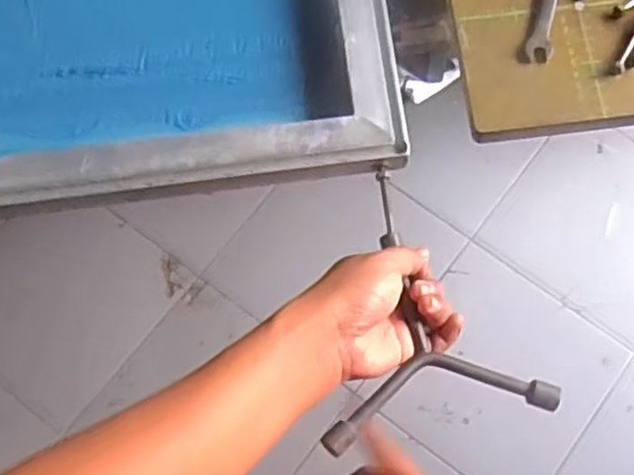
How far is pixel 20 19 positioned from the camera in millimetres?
577

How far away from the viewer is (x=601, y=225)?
148.1 cm

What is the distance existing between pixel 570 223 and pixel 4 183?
122.9cm

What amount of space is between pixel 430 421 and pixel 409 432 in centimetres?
4.8

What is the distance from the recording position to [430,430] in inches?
53.54

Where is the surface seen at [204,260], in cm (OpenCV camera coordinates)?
(-22.9, 5.0, 150.5)

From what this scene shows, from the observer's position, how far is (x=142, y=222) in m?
1.482

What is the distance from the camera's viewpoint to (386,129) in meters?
0.506

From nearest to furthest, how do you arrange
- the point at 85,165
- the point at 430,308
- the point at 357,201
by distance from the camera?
1. the point at 430,308
2. the point at 85,165
3. the point at 357,201

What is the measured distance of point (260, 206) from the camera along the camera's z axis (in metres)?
1.503

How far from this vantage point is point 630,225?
1.480m

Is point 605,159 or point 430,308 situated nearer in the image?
point 430,308

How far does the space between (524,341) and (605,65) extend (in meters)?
0.955

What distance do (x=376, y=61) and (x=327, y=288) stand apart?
185 millimetres

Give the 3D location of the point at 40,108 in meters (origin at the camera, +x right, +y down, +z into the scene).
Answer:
(-0.202, -0.093, 0.557)

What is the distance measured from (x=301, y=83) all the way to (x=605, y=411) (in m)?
1.063

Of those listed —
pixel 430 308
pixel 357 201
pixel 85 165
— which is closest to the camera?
pixel 430 308

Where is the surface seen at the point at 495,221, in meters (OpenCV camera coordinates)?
(0.374, -0.031, 1.475)

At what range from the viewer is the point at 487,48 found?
546mm

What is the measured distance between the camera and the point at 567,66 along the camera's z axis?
0.540 m

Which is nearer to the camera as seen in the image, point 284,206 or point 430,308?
point 430,308

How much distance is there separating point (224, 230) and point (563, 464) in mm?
819
